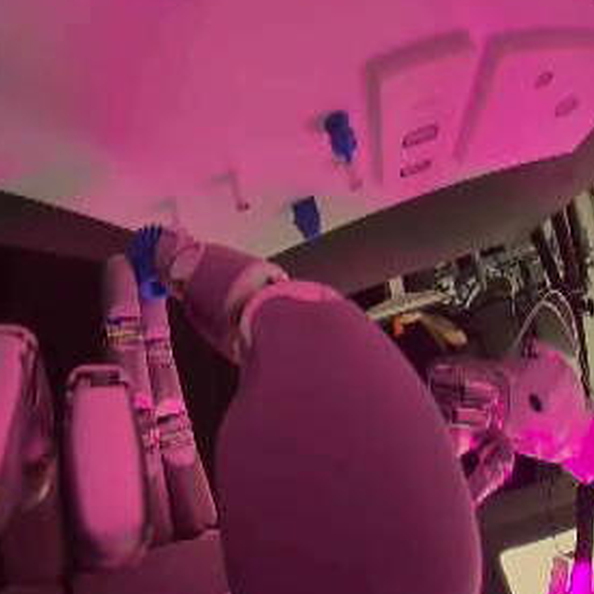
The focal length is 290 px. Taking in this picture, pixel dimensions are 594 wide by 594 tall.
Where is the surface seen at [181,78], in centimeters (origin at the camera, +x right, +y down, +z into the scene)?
(-3.9, -7.0, 9.8)

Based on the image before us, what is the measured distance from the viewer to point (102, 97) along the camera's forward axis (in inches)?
3.40

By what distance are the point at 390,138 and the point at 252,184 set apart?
3.43 inches

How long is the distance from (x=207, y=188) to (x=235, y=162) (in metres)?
0.024

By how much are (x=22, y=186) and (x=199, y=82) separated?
91 millimetres

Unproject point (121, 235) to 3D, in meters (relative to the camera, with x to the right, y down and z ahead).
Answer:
(-0.130, -0.043, 0.195)

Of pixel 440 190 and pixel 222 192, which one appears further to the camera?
pixel 440 190

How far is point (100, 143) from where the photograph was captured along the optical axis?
0.103 m

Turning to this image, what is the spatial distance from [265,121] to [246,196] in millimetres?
62

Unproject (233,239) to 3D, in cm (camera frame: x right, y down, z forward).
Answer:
(-5.3, -4.0, 24.7)

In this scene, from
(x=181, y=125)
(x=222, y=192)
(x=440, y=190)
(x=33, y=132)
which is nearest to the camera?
(x=33, y=132)

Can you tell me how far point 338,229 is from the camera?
0.301 meters

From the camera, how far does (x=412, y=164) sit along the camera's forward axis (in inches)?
7.96

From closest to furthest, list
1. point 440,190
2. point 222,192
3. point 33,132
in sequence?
point 33,132
point 222,192
point 440,190

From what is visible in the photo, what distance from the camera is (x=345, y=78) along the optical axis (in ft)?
0.417

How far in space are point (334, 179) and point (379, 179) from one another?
0.131 ft

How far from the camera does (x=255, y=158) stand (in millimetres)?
161

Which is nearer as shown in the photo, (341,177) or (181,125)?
(181,125)

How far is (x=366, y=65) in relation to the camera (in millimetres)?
123

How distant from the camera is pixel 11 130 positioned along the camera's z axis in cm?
7.1

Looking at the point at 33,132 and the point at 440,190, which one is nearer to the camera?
the point at 33,132

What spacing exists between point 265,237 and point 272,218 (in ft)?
0.109

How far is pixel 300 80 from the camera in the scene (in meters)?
0.121
